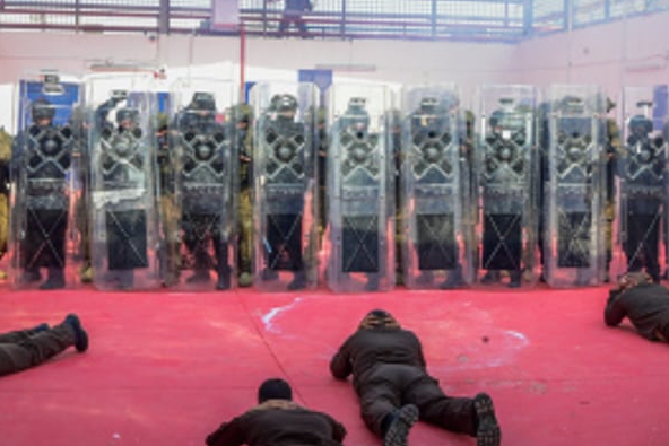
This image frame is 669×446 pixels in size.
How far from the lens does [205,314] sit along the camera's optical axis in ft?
30.0

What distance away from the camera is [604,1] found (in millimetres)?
19548

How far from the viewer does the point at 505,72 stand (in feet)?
78.6

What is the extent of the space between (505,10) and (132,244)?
16184 millimetres

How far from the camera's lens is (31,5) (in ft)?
72.8

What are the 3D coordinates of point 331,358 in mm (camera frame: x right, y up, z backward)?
(-21, -1013, -7568)

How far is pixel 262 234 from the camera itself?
10413mm

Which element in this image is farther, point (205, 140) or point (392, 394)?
point (205, 140)

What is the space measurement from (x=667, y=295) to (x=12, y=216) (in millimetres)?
6390

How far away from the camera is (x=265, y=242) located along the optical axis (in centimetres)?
1044

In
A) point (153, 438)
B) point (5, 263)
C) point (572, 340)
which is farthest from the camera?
point (5, 263)

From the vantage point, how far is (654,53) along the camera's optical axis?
1710 cm

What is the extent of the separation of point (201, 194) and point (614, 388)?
502 cm

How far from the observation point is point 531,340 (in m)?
8.27

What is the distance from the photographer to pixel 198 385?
6720 millimetres

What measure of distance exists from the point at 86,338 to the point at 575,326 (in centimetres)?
413

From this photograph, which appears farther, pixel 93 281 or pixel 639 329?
pixel 93 281

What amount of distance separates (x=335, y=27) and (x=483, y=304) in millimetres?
14684

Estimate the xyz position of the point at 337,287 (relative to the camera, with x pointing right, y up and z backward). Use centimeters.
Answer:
(3, -66, -1045)

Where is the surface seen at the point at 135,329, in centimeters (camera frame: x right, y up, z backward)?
(-166, -88, -843)

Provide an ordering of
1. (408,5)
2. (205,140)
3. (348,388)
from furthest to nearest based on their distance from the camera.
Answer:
(408,5) → (205,140) → (348,388)

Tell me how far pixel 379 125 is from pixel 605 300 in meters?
2.88

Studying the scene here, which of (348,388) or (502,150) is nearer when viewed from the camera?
(348,388)
